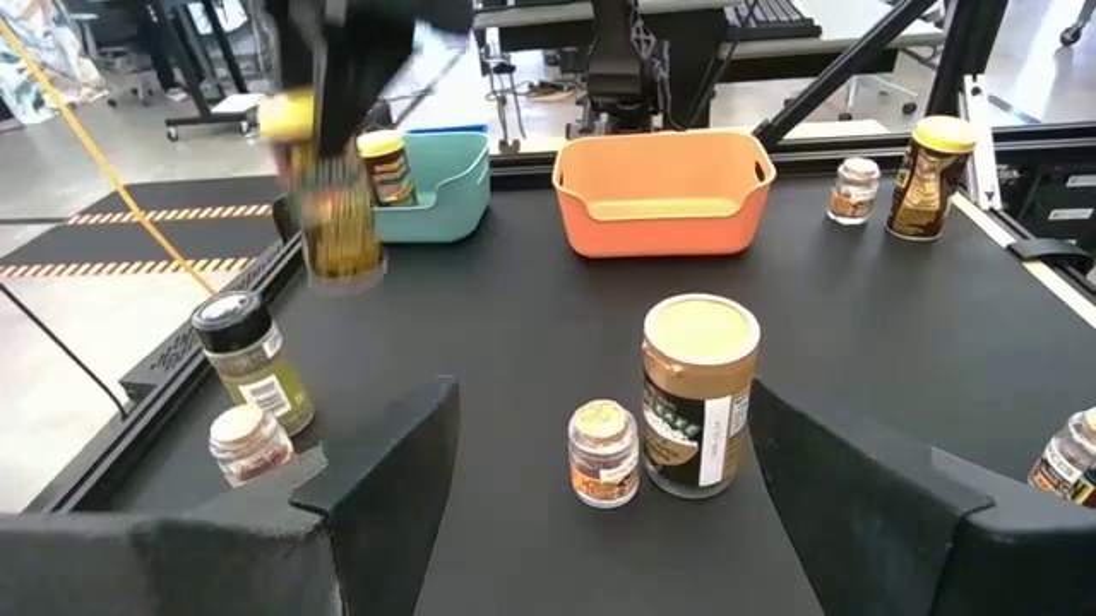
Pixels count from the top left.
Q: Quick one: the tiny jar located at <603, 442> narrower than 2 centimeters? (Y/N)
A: N.
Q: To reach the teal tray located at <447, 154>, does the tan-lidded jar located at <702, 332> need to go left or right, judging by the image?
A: Left.
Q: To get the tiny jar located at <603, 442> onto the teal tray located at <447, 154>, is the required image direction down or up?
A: Up.
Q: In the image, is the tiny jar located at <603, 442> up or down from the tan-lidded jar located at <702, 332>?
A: Down.
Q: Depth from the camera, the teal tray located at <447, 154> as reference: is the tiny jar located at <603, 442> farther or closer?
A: Closer.
